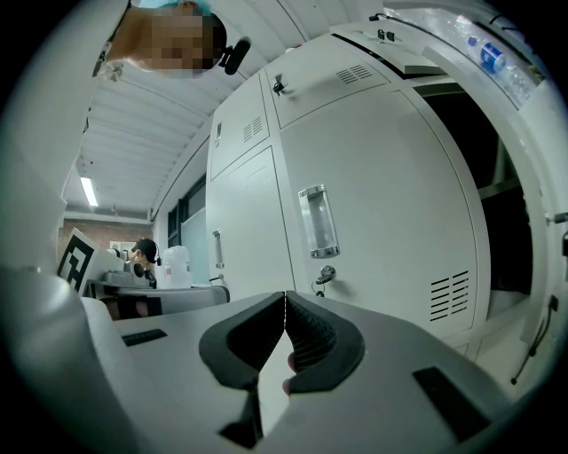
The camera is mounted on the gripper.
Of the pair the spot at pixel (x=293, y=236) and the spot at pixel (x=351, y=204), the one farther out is the spot at pixel (x=293, y=236).
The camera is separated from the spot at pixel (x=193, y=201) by 237.0 cm.
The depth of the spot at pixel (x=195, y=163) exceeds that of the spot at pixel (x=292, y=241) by 150.5 cm.
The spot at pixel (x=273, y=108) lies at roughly 28.3 cm from the camera.
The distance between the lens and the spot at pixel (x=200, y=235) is 193.9 cm.
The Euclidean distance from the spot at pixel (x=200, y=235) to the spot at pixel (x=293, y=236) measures 218.8 cm.
